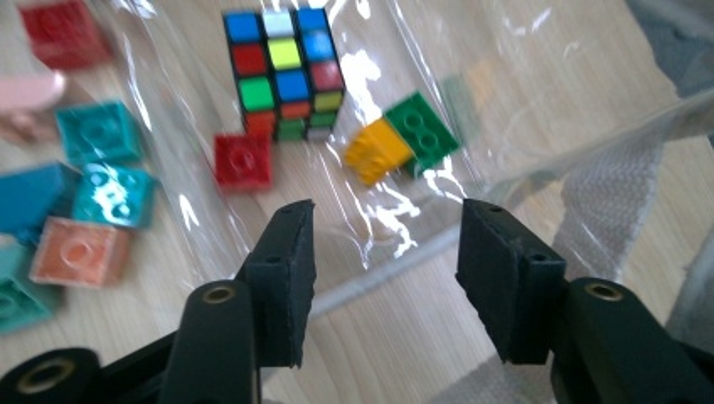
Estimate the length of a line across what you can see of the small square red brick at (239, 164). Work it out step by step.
Real size ≈ 3.1 cm
Opposite edges: (214, 164), (270, 164)
Size in the image = 270 − 214 = 56 px
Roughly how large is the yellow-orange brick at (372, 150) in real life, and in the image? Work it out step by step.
Real size ≈ 2.9 cm
Opposite edges: (359, 133), (389, 171)
Size in the image = √((389 − 359)² + (171 − 133)²) = 48 px
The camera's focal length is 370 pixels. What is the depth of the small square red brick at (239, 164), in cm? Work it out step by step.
Distance from the camera = focal length × real size / size in the image = 370 × 3.1 / 56 = 20.5 cm
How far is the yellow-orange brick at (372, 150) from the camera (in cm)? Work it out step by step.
Distance from the camera = focal length × real size / size in the image = 370 × 2.9 / 48 = 22.4 cm
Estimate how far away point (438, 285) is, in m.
0.242
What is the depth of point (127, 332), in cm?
20.3
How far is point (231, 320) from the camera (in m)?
0.060
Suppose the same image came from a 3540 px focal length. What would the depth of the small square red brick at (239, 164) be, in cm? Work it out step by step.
Distance from the camera = focal length × real size / size in the image = 3540 × 3.1 / 56 = 196.0 cm
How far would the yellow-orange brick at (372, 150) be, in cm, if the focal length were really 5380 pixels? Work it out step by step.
Distance from the camera = focal length × real size / size in the image = 5380 × 2.9 / 48 = 325.0 cm
